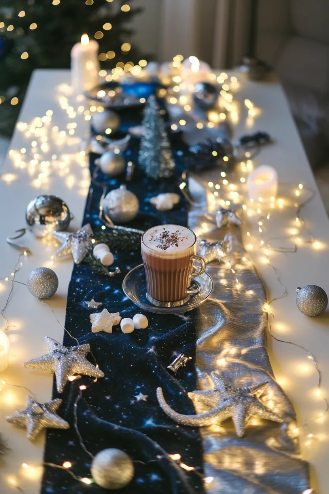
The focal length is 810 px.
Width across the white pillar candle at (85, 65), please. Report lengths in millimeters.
69 millimeters

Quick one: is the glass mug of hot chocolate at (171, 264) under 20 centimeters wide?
Yes

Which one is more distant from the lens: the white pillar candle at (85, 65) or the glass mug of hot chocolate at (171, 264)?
The white pillar candle

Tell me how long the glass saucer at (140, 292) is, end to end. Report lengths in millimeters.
134 millimeters

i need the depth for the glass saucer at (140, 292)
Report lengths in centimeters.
124.5 centimeters

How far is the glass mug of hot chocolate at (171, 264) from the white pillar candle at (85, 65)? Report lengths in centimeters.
95.5 centimeters

